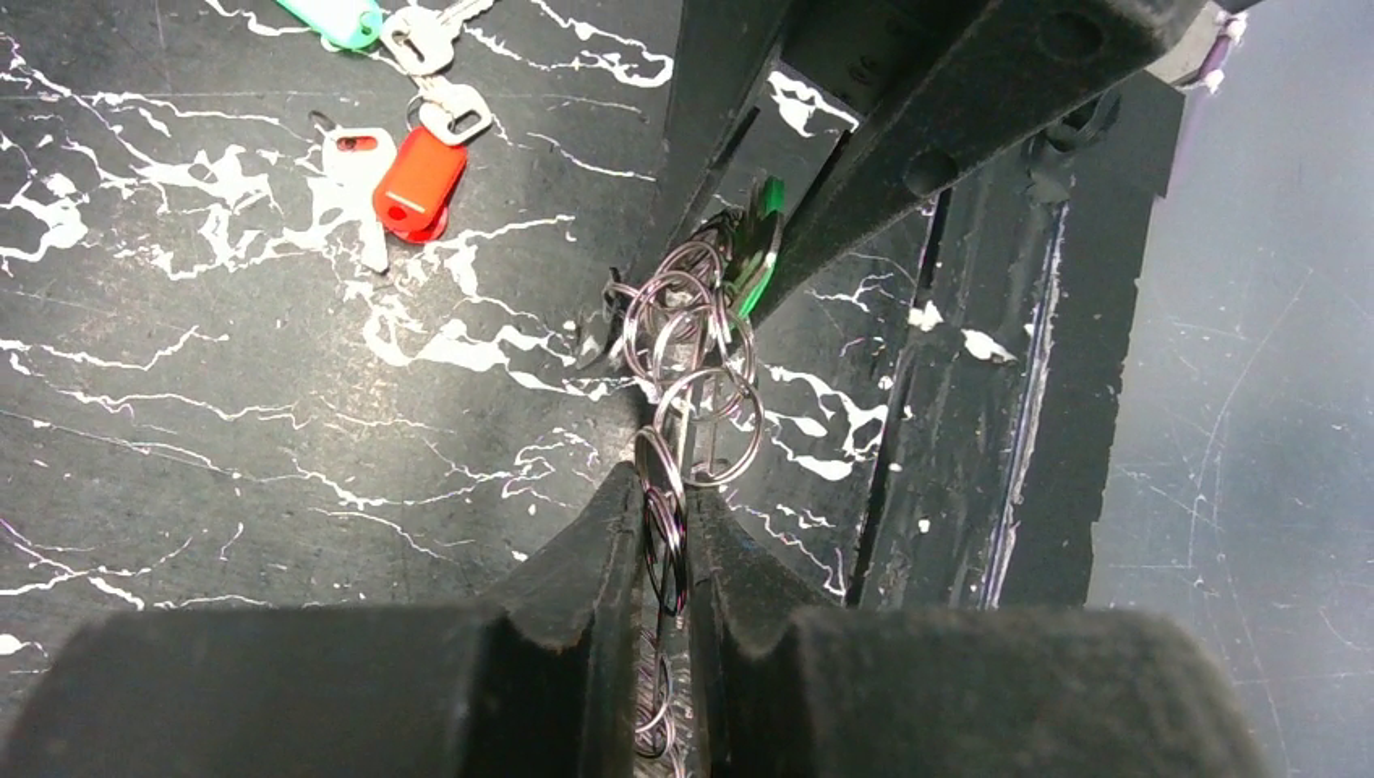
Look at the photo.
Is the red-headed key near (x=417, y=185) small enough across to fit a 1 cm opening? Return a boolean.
false
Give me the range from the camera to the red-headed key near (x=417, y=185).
25 cm
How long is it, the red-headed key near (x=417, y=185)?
4 cm
